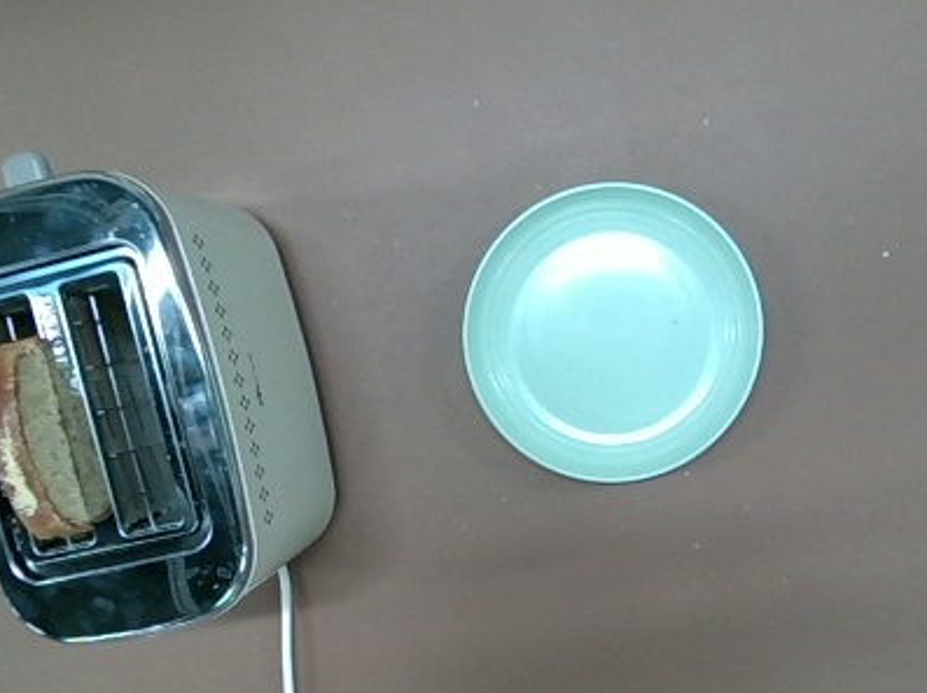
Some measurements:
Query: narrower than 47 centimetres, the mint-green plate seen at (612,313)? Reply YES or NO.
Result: YES.
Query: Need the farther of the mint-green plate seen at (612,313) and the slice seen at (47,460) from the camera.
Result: mint-green plate
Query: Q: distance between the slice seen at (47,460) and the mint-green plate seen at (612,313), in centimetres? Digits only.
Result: 36
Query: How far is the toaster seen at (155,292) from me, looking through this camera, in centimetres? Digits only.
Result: 47
